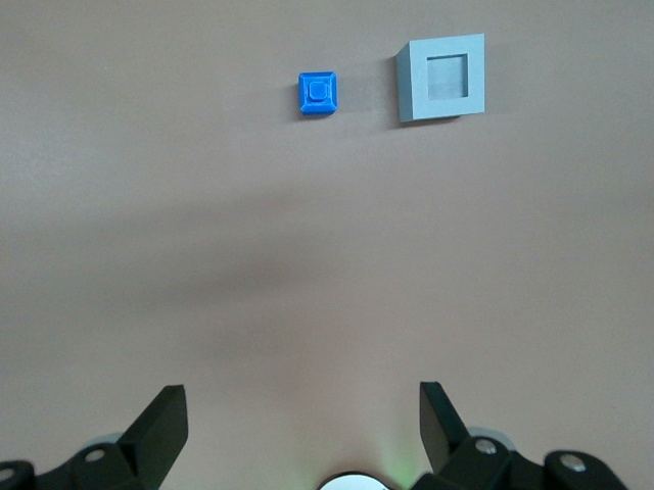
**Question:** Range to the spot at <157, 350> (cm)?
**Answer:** about 61.6 cm

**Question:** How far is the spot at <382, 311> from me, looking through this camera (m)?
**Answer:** about 0.620 m

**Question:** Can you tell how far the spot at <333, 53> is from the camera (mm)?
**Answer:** about 536 mm

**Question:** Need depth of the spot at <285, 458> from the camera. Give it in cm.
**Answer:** about 67.4 cm

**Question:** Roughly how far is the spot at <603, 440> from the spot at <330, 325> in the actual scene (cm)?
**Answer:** about 54.2 cm

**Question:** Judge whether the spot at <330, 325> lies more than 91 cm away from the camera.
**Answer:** no

